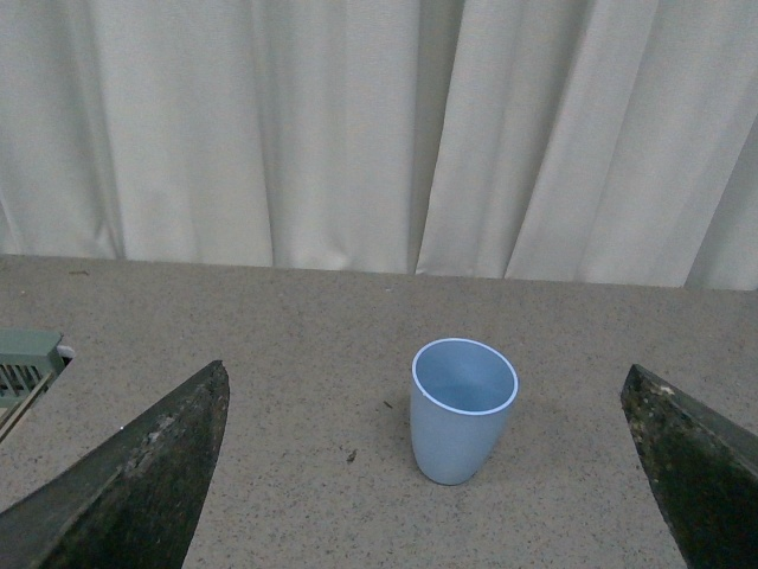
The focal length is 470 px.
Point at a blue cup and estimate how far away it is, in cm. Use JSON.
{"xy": [464, 390], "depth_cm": 40.4}
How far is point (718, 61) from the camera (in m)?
0.517
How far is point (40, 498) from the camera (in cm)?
6.2
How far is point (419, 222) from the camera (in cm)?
64.1
